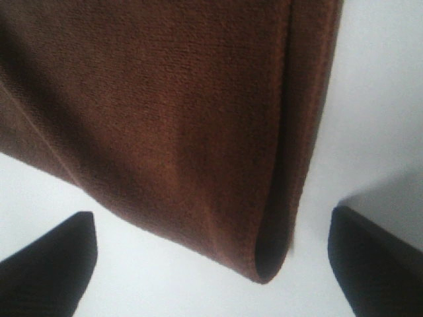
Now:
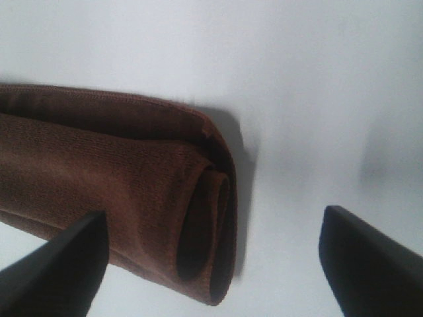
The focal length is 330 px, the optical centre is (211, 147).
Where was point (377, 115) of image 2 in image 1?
out of view
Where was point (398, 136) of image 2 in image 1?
out of view
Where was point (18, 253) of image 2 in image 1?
[38, 226]
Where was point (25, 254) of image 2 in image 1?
[46, 229]
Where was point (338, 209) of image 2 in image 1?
on the gripper
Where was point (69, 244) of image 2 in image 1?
on the gripper
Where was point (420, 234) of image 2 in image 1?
out of view
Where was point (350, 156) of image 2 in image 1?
out of view
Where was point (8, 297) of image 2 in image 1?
on the gripper
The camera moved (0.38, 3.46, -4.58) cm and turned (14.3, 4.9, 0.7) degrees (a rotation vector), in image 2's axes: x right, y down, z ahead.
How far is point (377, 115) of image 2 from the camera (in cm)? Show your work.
In image 1: out of view, so can't triangulate
Estimated depth ≈ 14.2 cm
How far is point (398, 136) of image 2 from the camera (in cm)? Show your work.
In image 1: out of view, so can't triangulate
Estimated depth ≈ 14.0 cm
